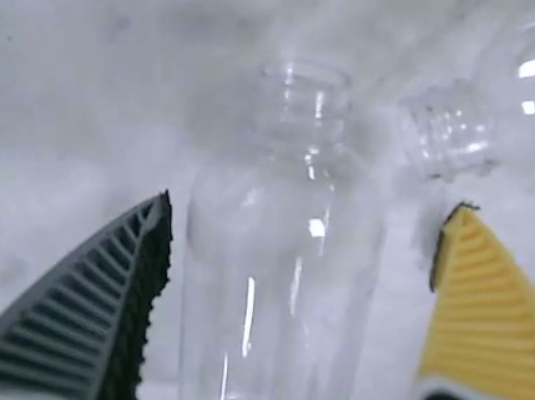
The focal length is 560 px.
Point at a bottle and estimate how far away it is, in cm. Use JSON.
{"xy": [283, 239], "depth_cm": 13.8}
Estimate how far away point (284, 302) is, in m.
0.143
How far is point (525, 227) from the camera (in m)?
0.146
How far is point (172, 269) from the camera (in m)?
0.146
